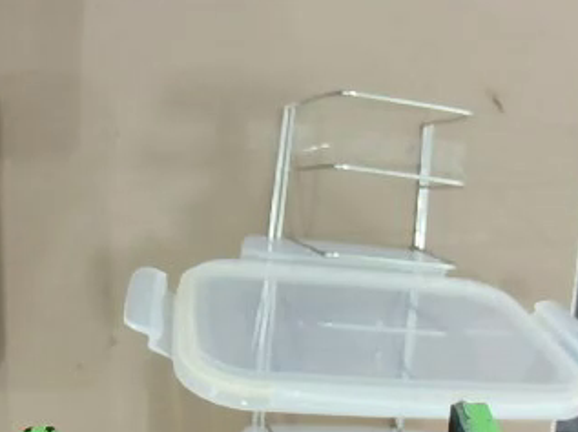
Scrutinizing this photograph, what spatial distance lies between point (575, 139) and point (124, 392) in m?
0.334

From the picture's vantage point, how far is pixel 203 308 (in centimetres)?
28.9

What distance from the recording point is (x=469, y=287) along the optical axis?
0.370 metres

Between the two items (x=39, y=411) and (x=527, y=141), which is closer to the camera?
(x=39, y=411)

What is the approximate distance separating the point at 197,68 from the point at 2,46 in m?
0.118

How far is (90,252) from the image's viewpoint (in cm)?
37.7

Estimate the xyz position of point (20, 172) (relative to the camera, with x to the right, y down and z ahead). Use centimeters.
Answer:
(-15.6, -2.8, 36.9)

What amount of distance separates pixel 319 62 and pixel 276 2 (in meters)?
0.045

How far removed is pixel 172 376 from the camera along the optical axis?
388mm

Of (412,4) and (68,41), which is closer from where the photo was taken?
(68,41)

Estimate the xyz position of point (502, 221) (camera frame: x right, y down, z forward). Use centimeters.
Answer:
(13.7, 0.2, 41.4)

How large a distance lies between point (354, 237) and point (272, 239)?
0.050 m

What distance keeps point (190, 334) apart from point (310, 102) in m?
0.180

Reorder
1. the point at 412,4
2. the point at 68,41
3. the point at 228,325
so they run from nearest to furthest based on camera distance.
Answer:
the point at 228,325
the point at 68,41
the point at 412,4

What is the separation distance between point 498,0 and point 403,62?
0.081 meters

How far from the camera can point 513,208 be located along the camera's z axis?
0.415m

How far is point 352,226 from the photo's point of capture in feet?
1.310

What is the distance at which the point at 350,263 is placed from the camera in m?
0.379

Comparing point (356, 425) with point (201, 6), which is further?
point (356, 425)

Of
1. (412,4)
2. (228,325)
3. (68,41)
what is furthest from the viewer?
(412,4)

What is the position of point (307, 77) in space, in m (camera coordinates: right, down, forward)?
(0.011, -0.082, 0.391)

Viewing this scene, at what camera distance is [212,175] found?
385mm

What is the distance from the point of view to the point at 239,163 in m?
0.388
